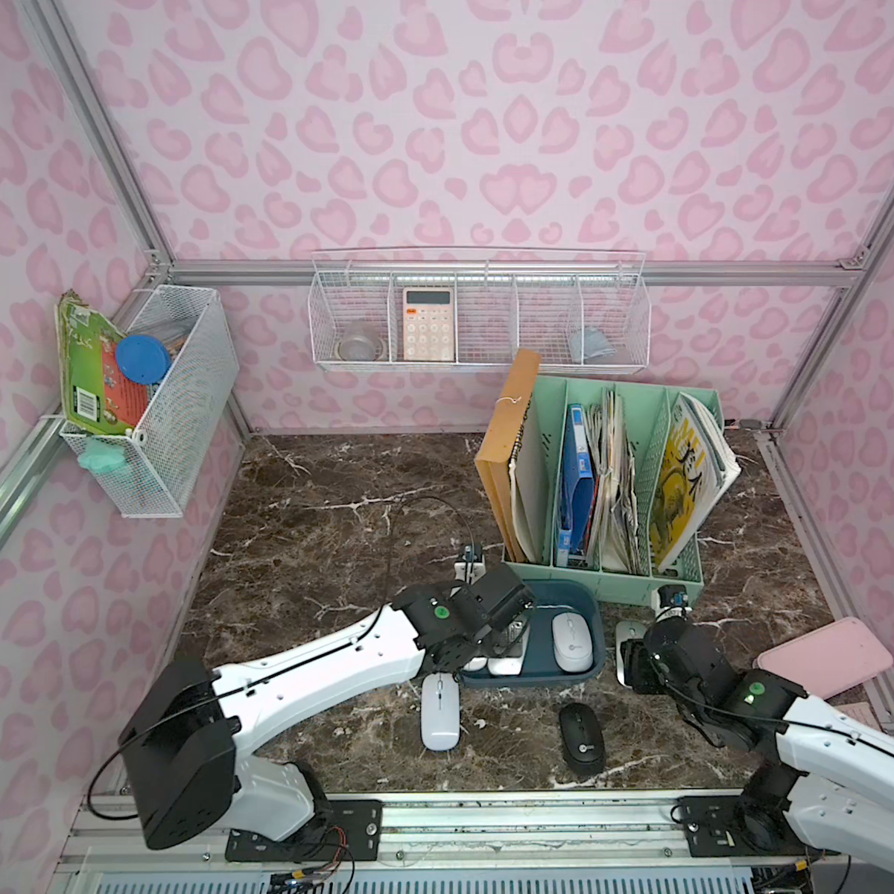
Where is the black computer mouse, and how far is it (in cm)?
(582, 743), 79.4 cm
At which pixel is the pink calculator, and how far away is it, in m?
(428, 323), 0.959 m
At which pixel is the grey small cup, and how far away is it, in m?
(596, 345), 1.022 m
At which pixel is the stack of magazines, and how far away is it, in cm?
(619, 541), 86.6 cm
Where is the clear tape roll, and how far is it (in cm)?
(352, 348), 98.6 cm
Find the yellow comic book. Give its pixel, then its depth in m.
(699, 464), 0.855 m
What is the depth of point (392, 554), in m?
1.03
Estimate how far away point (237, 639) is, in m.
0.93
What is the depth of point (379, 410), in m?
1.24
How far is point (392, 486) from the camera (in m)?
1.13
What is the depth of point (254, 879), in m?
0.72
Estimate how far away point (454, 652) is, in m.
0.56
